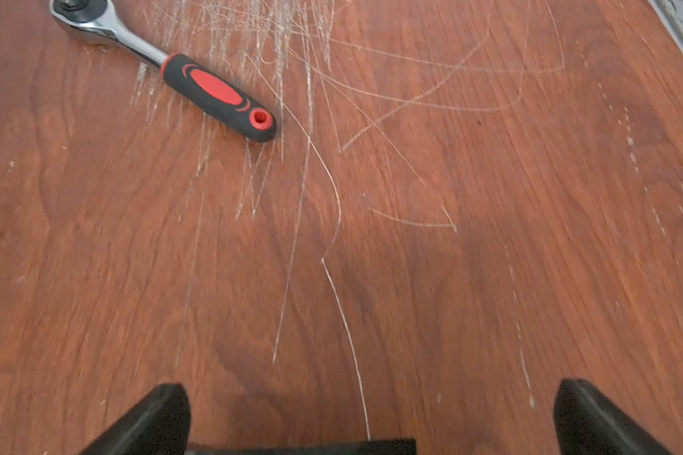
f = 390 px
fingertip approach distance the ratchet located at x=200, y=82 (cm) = 12.1
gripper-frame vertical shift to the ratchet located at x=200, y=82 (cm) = up by 4.7
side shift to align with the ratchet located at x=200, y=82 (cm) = left by 8.6
